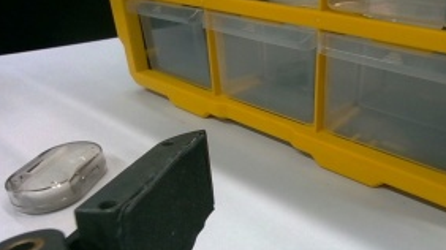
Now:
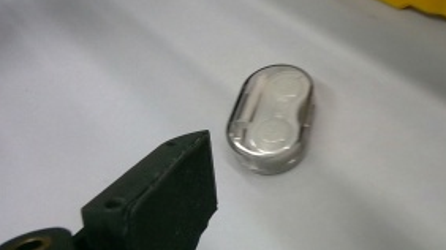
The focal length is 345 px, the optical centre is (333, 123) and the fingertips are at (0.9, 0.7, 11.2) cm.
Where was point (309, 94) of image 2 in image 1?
[94, 157]
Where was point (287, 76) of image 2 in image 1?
[83, 147]
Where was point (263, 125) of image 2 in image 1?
[45, 176]
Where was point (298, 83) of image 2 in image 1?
[90, 151]
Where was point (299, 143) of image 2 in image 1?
[71, 186]
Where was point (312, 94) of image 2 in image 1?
[97, 158]
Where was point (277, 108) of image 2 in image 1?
[64, 166]
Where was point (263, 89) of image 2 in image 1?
[59, 155]
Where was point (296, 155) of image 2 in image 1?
[66, 196]
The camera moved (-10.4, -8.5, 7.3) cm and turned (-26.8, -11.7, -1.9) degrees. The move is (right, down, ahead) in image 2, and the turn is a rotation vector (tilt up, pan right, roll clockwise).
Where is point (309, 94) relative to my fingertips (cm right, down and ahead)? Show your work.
In image 1: (94, 157)
Lens distortion: small
Corrected for the turn = (94, 157) rotated by (26.8, 11.7, 1.9) degrees = (177, -12)
Disparity in x = 177 - 309 = -132 px
Pixels from centre = 177 - 333 = -156 px
Depth = (focal length * move right - pixels from centre * move ahead) / disparity = (345 * (-10.4) - (-156) * 7.3) / (-132) = (-3588 - (-1138.8)) / (-132) = -2449.2 / (-132) = 18.6 cm
Right of the camera = (x - centre x) * depth / focal length = (309 - 333) * 18.6 / 345 = -1.3 cm
Down from the camera = (y - centre y) * depth / focal length = (94 - 123) * 18.6 / 345 = -1.6 cm
From the fingertips = (right, down, depth) - fingertips = (-1.3, -1.6, 18.6) - (0.9, 0.7, 11.2) = (-2.2, -2.3, 7.4) cm
Would closing now pinch that exact spot? no
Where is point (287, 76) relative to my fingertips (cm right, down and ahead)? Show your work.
In image 1: (83, 147)
Lens distortion: small
Corrected for the turn = (83, 147) rotated by (26.8, 11.7, 1.9) degrees = (165, -23)
Disparity in x = 165 - 287 = -122 px
Pixels from centre = 165 - 333 = -168 px
Depth = (focal length * move right - pixels from centre * move ahead) / disparity = (345 * (-10.4) - (-168) * 7.3) / (-122) = (-3588 - (-1226.4)) / (-122) = -2361.6 / (-122) = 19.4 cm
Right of the camera = (x - centre x) * depth / focal length = (287 - 333) * 19.4 / 345 = -2.6 cm
Down from the camera = (y - centre y) * depth / focal length = (76 - 123) * 19.4 / 345 = -2.6 cm
From the fingertips = (right, down, depth) - fingertips = (-2.6, -2.6, 19.4) - (0.9, 0.7, 11.2) = (-3.5, -3.3, 8.2) cm
Would closing now pinch that exact spot? no
